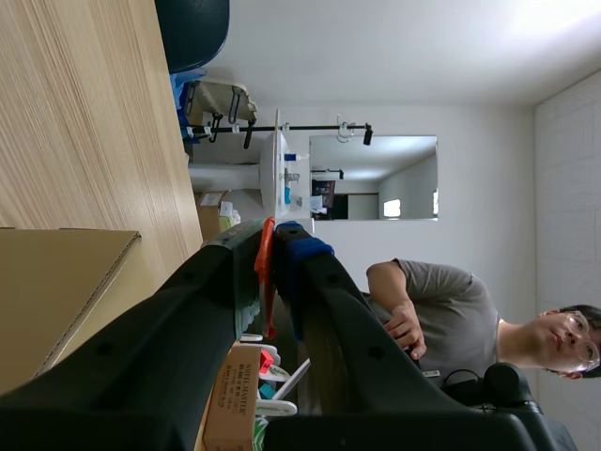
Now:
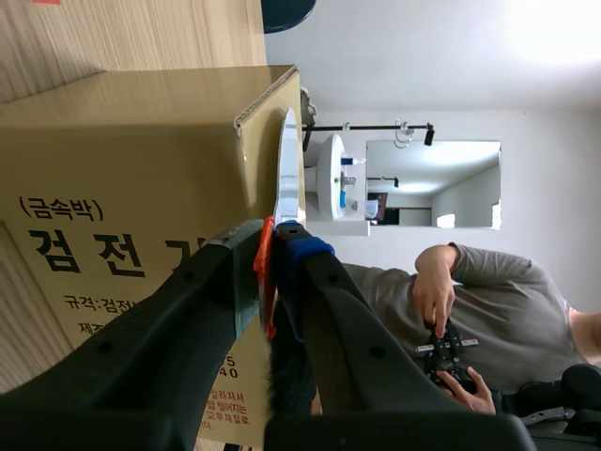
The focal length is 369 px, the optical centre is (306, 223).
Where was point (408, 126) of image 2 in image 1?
[347, 126]
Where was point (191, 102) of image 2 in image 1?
out of view
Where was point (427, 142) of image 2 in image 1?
[366, 142]
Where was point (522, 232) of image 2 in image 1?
[458, 222]
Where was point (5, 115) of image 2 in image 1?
out of view
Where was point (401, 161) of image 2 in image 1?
[345, 152]
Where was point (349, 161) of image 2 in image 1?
[293, 157]
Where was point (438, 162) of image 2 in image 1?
[381, 151]
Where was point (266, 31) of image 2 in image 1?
[172, 71]
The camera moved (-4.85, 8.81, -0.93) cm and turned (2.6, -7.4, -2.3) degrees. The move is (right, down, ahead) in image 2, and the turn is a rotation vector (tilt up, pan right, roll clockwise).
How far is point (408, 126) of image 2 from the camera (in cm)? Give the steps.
Match in image 1: (347, 126)
Lens distortion: small
Without the rotation = (347, 126) rotated by (-2.6, 7.4, 2.3) degrees = (399, 144)
Disparity in y = 144 - 126 = 18 px
Pixels from centre = 144 - 223 = -79 px
Depth = (focal length × move down - pixels from centre × move ahead) / disparity = (369 × 8.81 - (-79) × (-0.93)) / 18 = (3250.89 - 73.47) / 18 = 3177.42 / 18 = 176.5 cm
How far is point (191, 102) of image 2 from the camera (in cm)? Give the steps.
Match in image 1: out of view, so can't triangulate
Depth ≈ 12.5 cm
